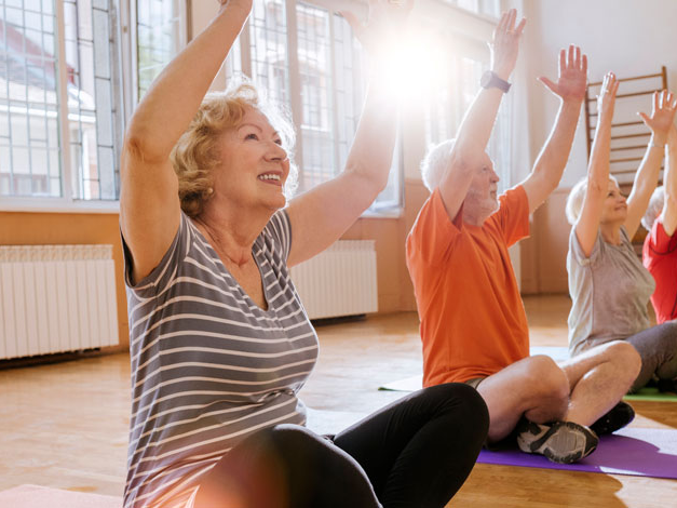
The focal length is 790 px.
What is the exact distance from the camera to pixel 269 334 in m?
1.14

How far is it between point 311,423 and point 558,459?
93cm

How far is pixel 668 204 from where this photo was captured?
363 centimetres

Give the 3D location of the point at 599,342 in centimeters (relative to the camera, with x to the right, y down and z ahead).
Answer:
(95, 32, 293)

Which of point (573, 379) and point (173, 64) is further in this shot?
point (573, 379)

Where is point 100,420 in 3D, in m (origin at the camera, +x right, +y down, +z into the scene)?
(-0.90, 0.63, 2.97)

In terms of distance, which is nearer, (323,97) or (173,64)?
(173,64)

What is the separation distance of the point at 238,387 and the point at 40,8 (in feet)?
14.8

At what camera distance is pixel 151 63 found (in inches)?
214

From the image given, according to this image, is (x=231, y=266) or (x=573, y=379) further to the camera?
(x=573, y=379)

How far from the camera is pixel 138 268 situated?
1032 mm

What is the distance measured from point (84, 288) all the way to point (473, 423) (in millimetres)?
4107

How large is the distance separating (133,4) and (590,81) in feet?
18.2

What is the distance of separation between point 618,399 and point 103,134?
3.94 metres

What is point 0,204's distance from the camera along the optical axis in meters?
4.55

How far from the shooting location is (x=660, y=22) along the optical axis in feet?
27.8

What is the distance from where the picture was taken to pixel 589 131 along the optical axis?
28.6 ft

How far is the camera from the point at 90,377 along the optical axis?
164 inches

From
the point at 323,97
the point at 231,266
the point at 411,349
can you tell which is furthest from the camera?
the point at 323,97

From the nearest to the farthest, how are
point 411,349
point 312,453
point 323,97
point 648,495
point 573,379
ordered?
1. point 312,453
2. point 648,495
3. point 573,379
4. point 411,349
5. point 323,97

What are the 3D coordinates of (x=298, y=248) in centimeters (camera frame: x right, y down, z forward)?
(-7, -1, 145)

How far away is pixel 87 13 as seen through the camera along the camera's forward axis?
5.19 m

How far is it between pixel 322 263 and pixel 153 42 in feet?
7.12
